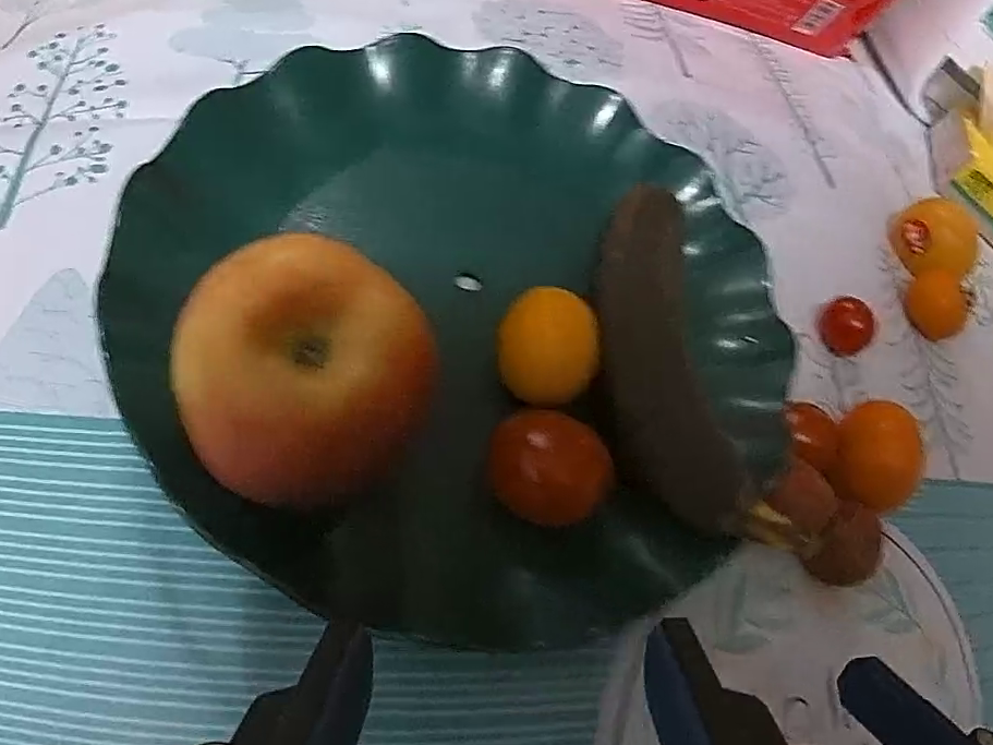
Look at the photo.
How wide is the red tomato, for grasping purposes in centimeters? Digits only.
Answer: 3.6
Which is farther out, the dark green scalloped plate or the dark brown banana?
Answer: dark green scalloped plate
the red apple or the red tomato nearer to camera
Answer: red apple
